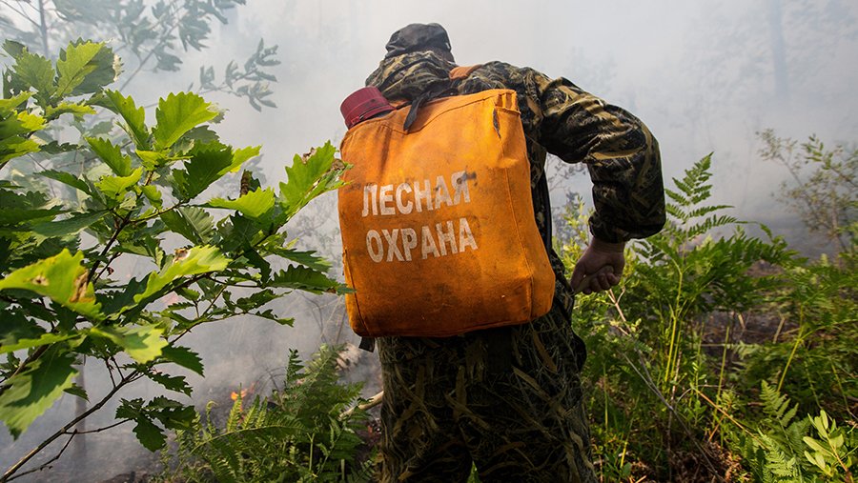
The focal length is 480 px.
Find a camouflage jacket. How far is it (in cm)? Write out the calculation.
Pixel: (561, 137)
Edge pixels: (403, 54), (663, 206)
Apparent size = √((663 − 403)² + (206 − 54)²) = 301 px
True size ≈ 68.4 cm
Depth = focal length × true size / apparent size = 480 × 68.4 / 301 = 109.1 cm
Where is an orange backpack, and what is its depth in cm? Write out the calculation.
Pixel: (442, 221)
Edge pixels: (439, 335), (444, 97)
Apparent size = √((444 − 439)² + (335 − 97)²) = 238 px
True size ≈ 46.2 cm
Depth = focal length × true size / apparent size = 480 × 46.2 / 238 = 93.2 cm
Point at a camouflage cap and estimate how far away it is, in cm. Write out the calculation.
Pixel: (418, 40)
Edge pixels: (387, 42), (449, 38)
Apparent size = √((449 − 387)² + (42 − 38)²) = 62 px
True size ≈ 16.6 cm
Depth = focal length × true size / apparent size = 480 × 16.6 / 62 = 128.5 cm
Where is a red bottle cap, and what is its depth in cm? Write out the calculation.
Pixel: (363, 106)
Edge pixels: (342, 113), (384, 98)
Apparent size = √((384 − 342)² + (113 − 98)²) = 45 px
True size ≈ 10.2 cm
Depth = focal length × true size / apparent size = 480 × 10.2 / 45 = 108.8 cm
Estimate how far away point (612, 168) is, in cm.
104.9
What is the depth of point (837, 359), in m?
1.583
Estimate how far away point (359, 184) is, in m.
0.981
